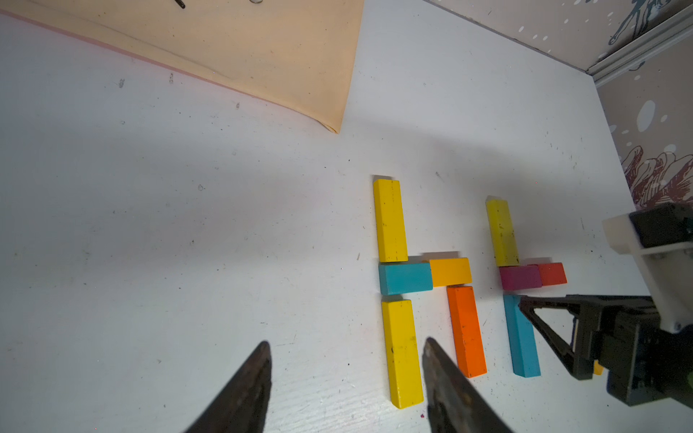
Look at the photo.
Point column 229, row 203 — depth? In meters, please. roughly 0.23 meters
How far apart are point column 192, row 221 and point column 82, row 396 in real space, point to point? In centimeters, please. roughly 13 centimeters
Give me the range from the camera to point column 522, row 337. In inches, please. roughly 12 inches
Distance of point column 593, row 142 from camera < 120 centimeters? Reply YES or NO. YES
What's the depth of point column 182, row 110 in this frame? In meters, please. roughly 0.24 meters
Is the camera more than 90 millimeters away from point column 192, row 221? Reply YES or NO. YES
